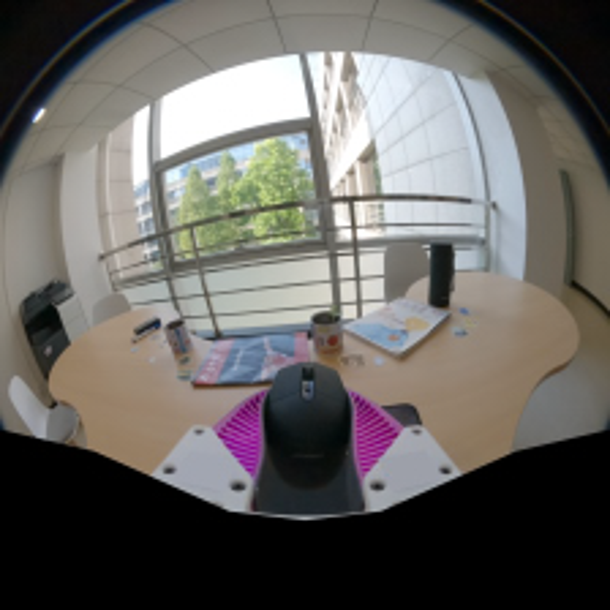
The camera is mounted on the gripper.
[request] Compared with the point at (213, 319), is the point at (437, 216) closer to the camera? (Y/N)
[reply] Y.
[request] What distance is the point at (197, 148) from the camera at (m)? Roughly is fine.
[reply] About 1.6 m.
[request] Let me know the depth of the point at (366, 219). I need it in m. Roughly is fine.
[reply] About 1.8 m.
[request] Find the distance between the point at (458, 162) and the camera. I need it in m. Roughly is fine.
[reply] About 1.6 m.
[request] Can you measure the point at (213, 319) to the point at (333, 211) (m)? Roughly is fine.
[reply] About 1.4 m.
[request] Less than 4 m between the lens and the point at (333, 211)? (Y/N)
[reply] Y.
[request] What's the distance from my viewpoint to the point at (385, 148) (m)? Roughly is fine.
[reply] About 1.9 m.
